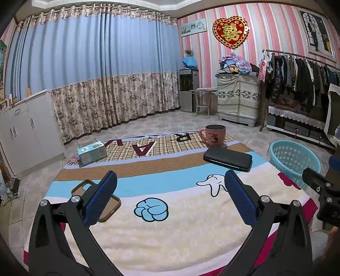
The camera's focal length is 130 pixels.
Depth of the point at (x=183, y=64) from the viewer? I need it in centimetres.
295.5 centimetres
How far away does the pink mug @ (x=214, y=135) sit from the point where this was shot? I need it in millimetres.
450 millimetres
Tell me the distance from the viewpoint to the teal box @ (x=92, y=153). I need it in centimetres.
41.4 centimetres
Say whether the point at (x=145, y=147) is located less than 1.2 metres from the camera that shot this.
yes
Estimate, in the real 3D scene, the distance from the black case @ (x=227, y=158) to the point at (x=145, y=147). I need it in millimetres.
309 millimetres
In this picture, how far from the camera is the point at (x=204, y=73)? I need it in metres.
2.757 metres
